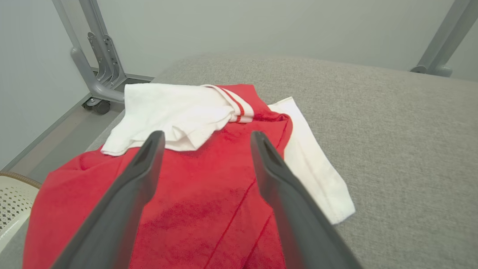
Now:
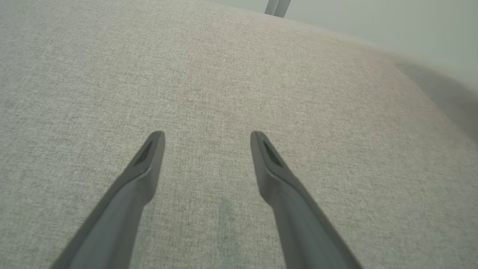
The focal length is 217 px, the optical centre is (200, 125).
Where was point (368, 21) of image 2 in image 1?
out of view
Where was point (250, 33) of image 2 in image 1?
out of view
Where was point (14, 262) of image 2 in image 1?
out of view
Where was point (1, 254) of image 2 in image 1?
out of view
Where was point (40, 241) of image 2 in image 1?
out of view
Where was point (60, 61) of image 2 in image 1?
hidden
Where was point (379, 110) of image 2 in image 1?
out of view
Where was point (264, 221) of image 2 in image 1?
out of view
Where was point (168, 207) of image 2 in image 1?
out of view
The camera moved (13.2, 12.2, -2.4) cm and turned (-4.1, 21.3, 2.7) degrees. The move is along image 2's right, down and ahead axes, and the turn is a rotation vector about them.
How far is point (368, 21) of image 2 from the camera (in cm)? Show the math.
Same point in image 1: out of view, so can't triangulate
Depth by eye ≈ 68.5 cm
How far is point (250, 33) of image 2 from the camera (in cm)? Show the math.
Same point in image 1: out of view, so can't triangulate
Depth by eye ≈ 28.8 cm
